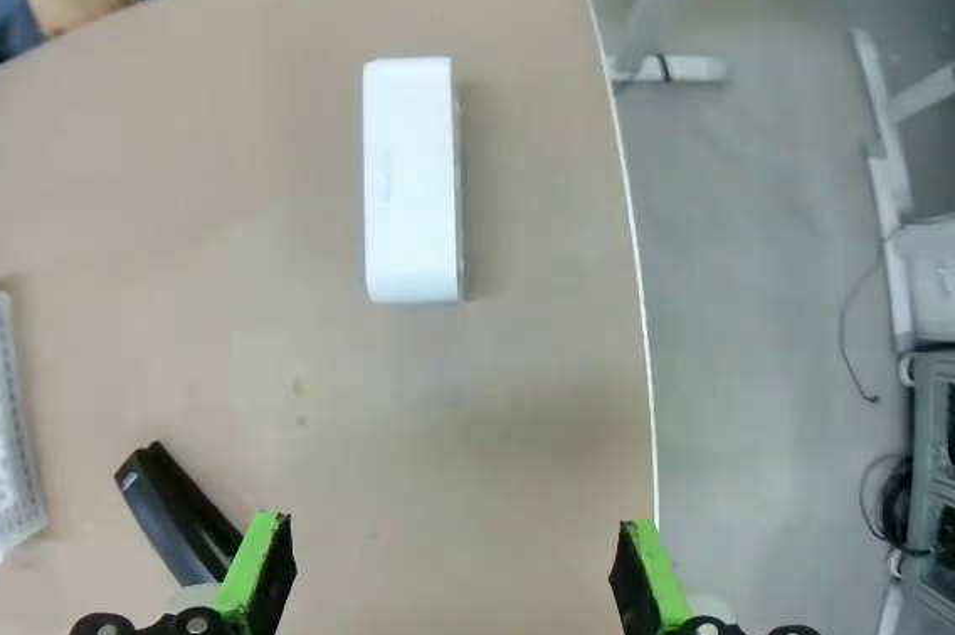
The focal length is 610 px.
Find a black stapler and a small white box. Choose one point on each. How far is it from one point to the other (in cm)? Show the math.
Black stapler: pixel (174, 516), depth ≈ 36.0 cm
Small white box: pixel (412, 180), depth ≈ 30.2 cm
Difference in the image plane ≈ 24.9 cm
Depth difference = 36.0 − 30.2 = 5.8 cm
Distance = √(difference in the image plane² + depth difference²) = √(24.9² + 5.8²) = 25.6 cm
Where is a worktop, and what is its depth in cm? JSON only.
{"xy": [518, 400], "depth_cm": 37.0}
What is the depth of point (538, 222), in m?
0.36
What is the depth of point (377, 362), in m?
0.38
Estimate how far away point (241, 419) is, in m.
0.39
